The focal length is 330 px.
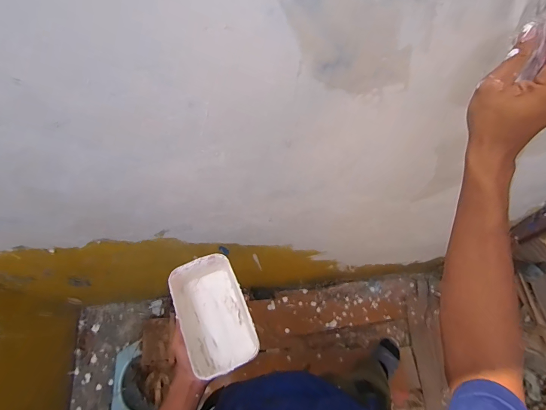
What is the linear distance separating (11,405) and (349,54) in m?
1.559

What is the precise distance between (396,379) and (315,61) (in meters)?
1.408

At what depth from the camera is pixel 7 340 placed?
1148mm

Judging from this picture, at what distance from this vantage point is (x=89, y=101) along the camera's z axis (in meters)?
0.418

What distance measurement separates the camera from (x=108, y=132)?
47.4 centimetres

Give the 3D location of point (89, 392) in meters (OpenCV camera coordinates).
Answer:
(-0.731, 0.747, 1.298)

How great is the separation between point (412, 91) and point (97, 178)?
52.8cm

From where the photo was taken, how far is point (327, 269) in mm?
1311

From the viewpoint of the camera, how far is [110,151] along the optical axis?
1.676ft

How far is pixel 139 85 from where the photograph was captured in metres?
0.385

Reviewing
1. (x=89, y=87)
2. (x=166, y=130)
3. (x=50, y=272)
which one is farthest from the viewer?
(x=50, y=272)

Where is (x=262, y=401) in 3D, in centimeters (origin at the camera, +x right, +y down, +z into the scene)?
(-1.7, 31.9, 53.1)

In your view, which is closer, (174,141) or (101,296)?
(174,141)

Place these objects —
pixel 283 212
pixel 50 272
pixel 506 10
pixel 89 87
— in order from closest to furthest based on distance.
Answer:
pixel 506 10
pixel 89 87
pixel 283 212
pixel 50 272

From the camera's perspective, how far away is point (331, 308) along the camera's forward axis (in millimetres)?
1492

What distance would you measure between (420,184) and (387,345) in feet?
3.104

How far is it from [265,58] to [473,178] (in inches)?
10.21

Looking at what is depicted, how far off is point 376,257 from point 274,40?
1.122m

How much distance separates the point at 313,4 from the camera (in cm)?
32.7

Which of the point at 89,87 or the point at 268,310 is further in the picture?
the point at 268,310

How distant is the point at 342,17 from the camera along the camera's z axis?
0.341 metres

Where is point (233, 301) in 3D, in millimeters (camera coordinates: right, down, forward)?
(-73, 179, 606)

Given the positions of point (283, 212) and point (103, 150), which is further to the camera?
point (283, 212)
